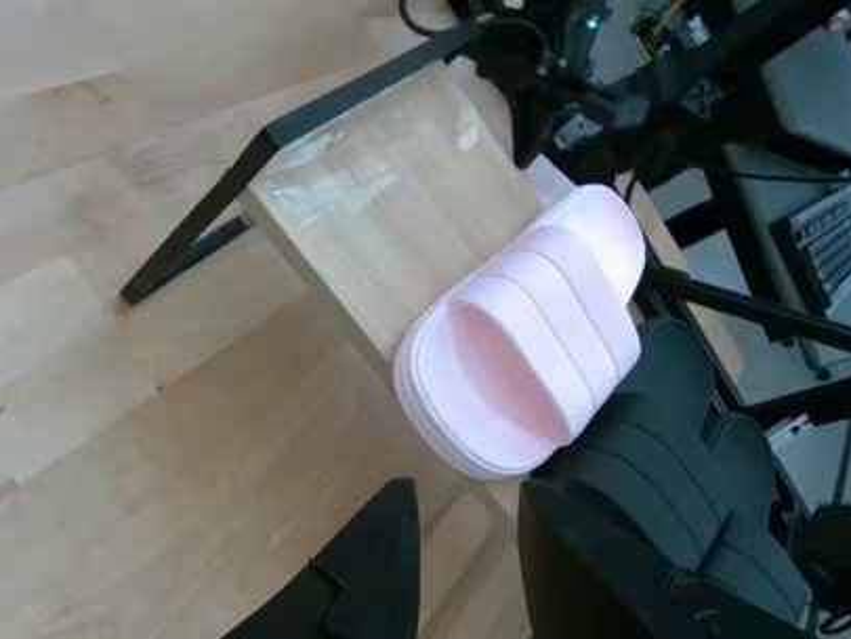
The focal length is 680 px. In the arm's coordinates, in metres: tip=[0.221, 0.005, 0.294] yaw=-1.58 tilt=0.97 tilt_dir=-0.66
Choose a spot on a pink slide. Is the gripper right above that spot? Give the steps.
Pink slide: pixel (520, 349)
Where the gripper would land: (12, 595)
Gap right in the picture ≈ 0.152 m
Gap up in the picture ≈ 0.107 m
Picture right, in the arm's axes = (cos(yaw), sin(yaw)) = (cos(-1.58), sin(-1.58)) = (-0.009, -1.000)
Picture up, in the arm's axes = (-sin(yaw), cos(yaw)) = (1.000, -0.009)
Move = gap right × picture right + gap up × picture up = 0.152 × (-0.009, -1.000) + 0.107 × (1.000, -0.009) = (0.106, -0.153) m
New position = tip + move = (0.221, 0.005) + (0.106, -0.153) = (0.327, -0.148) m
Length of the move = √(0.106² + (-0.153)²) = 0.186 m
Lined up (within 0.02 m)? 0.186 ≥ 0.02, so no
